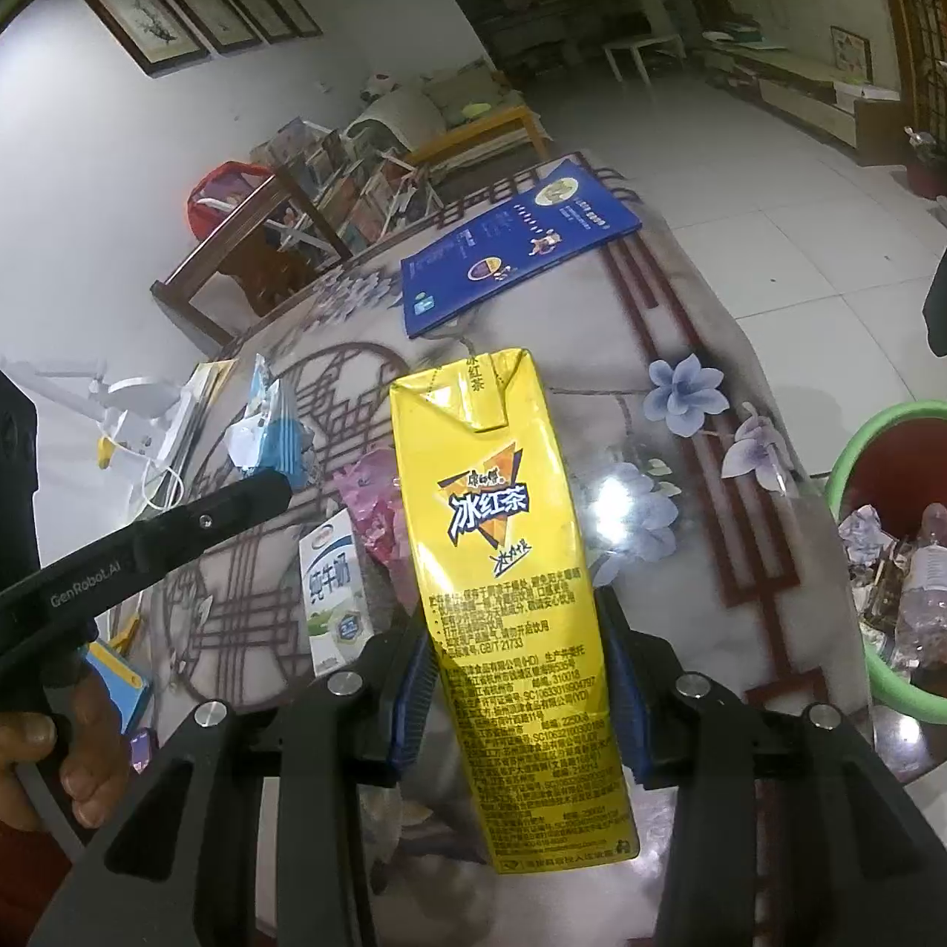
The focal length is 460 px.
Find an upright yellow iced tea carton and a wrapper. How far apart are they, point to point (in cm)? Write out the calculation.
Upright yellow iced tea carton: at (501, 580), depth ≈ 9.6 cm
Wrapper: at (266, 424), depth ≈ 16.2 cm
Gap in the image plane ≈ 10.7 cm
Depth gap = 16.2 − 9.6 = 6.6 cm
Total distance = √(gap in the image plane² + depth gap²) = √(10.7² + 6.6²) = 12.6 cm
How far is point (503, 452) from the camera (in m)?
0.101
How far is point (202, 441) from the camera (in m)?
0.581
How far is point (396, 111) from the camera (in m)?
1.645
